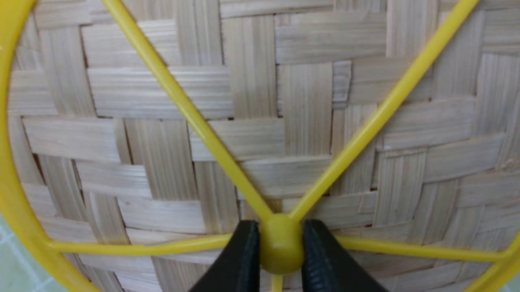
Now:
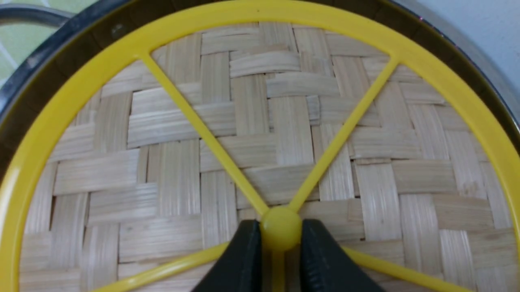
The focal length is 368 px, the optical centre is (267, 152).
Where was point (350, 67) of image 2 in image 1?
out of view
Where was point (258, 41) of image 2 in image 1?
out of view
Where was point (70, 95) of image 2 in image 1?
out of view
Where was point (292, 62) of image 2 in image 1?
out of view
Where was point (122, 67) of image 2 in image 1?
out of view
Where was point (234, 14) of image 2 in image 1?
out of view
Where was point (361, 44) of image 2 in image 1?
out of view
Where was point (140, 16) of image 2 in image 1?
out of view
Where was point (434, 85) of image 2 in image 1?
out of view
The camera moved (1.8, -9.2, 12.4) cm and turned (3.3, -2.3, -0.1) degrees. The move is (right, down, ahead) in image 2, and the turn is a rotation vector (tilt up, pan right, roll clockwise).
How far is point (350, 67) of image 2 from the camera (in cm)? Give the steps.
Same point in image 1: out of view, so can't triangulate
Estimated depth ≈ 16.0 cm
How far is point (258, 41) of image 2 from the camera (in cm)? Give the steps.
Same point in image 1: out of view, so can't triangulate
Estimated depth ≈ 16.4 cm
